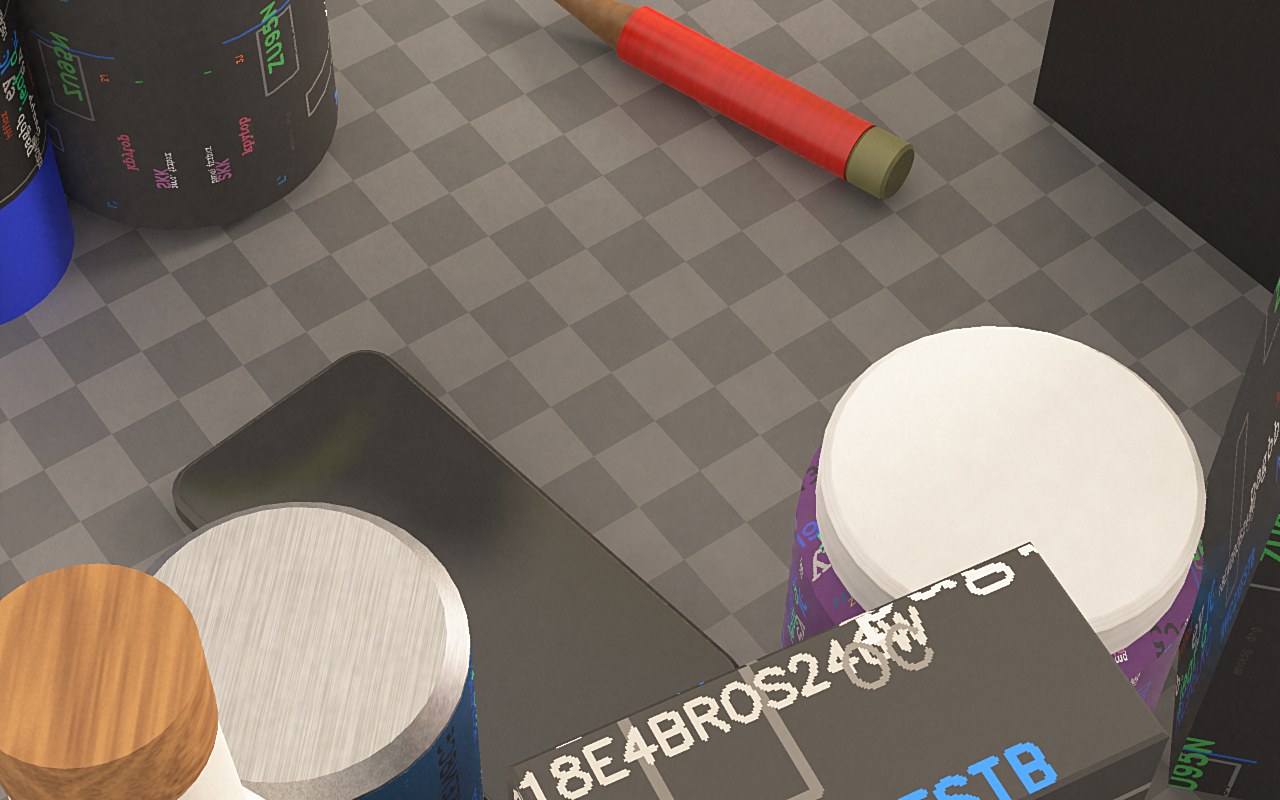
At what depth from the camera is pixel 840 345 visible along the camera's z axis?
628mm

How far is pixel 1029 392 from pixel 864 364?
17.3cm

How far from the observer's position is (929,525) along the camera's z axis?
433 mm

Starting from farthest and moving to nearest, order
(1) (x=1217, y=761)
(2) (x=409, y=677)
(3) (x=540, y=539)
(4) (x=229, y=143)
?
(4) (x=229, y=143) > (3) (x=540, y=539) > (1) (x=1217, y=761) > (2) (x=409, y=677)

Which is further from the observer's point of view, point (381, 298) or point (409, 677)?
point (381, 298)

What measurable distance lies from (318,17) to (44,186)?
8.4 centimetres

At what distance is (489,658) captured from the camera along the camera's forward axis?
559mm

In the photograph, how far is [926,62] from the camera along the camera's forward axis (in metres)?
0.69

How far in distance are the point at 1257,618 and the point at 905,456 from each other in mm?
97

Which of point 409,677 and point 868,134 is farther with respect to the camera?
point 868,134

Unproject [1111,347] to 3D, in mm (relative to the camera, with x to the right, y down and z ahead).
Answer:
(125, -14, 629)

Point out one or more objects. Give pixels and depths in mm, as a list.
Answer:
- marker (750, 94): 661 mm

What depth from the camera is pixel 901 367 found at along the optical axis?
455mm

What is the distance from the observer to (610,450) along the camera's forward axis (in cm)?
60.6

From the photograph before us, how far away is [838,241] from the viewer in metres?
0.65

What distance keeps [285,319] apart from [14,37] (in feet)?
0.34

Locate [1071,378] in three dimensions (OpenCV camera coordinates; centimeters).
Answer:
(8.3, -0.4, 45.4)

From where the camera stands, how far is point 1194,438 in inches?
24.06
